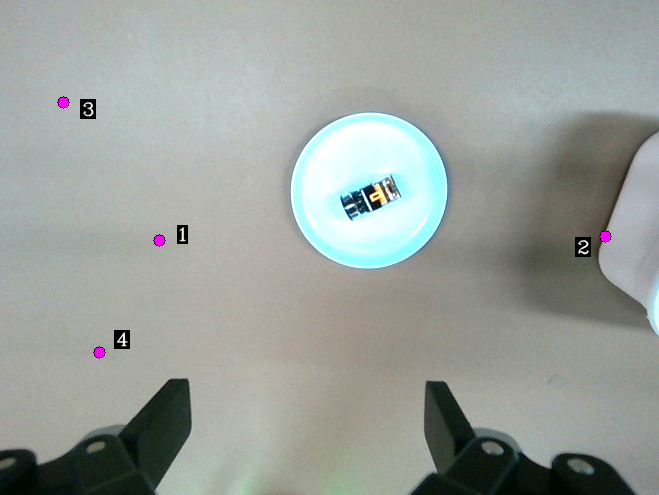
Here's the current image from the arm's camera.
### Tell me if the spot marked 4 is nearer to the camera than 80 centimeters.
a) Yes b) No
a)

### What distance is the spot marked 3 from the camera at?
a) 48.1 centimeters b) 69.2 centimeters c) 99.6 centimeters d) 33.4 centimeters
a)

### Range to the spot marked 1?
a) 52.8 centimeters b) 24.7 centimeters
a)

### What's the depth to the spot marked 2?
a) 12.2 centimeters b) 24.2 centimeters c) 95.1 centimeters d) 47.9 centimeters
d)

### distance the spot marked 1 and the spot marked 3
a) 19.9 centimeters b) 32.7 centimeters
a)

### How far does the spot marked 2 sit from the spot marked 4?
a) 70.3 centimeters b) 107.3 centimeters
a)

